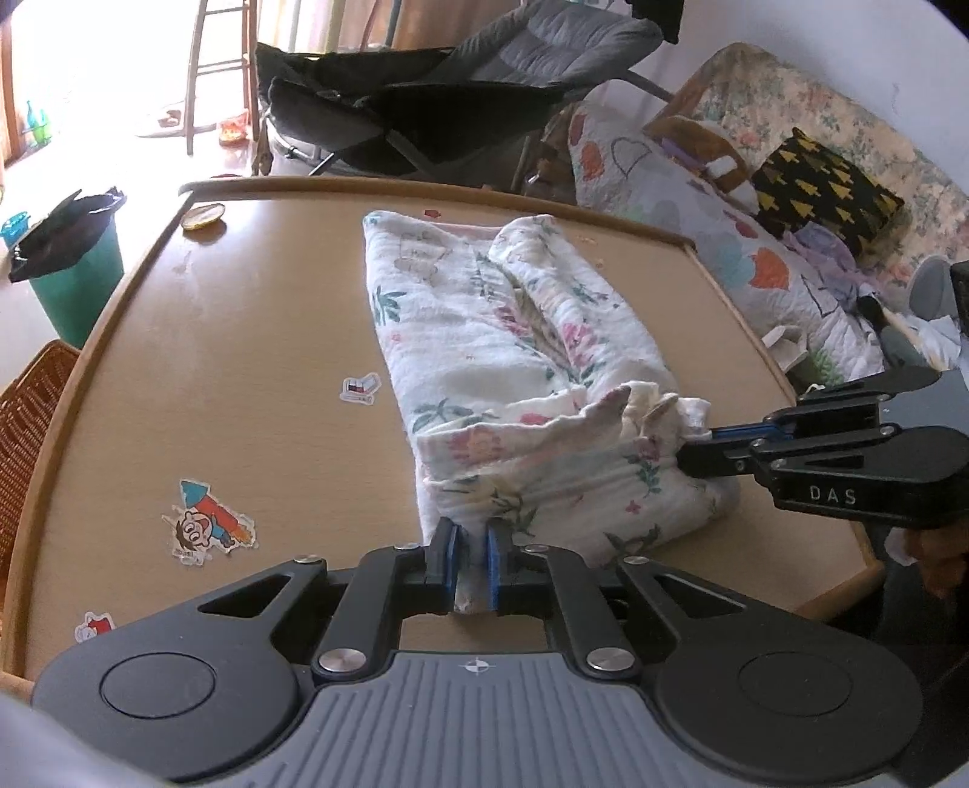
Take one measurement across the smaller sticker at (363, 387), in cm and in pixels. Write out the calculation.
True size ≈ 1.8 cm
Edge pixels: (341, 384), (378, 390)
Apparent size = √((378 − 341)² + (390 − 384)²) = 37 px
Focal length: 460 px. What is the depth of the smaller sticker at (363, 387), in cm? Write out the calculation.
Distance = focal length × true size ÷ apparent size = 460 × 1.8 ÷ 37 = 22.4 cm
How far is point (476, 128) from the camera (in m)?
0.70
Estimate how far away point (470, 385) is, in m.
0.19
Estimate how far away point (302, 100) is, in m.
0.50
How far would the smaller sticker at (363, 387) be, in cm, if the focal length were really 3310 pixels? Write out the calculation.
Distance = focal length × true size ÷ apparent size = 3310 × 1.8 ÷ 37 = 161.0 cm
